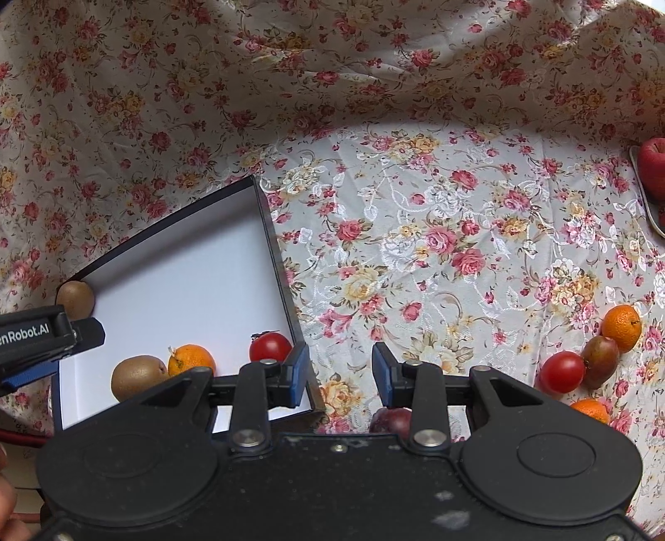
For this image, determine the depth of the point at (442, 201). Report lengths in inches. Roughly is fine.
approx. 11 inches

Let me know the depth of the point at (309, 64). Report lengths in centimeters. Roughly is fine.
approx. 28 centimeters

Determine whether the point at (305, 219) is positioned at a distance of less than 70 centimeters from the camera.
yes

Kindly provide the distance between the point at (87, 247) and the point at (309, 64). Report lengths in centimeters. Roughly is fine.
approx. 37 centimeters

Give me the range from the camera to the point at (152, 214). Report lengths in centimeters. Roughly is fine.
approx. 35 centimeters

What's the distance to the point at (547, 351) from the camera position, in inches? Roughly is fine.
approx. 8 inches

